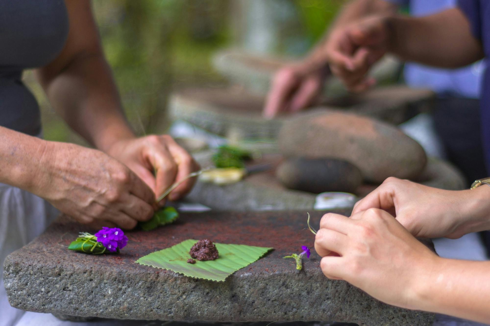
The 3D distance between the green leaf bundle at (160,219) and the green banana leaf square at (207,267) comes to 151 mm.
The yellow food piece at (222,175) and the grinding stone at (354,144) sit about 206 mm from each other.
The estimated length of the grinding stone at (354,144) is 227 mm.
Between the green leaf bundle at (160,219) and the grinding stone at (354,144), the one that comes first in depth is the green leaf bundle.
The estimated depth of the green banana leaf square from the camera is 760 mm.
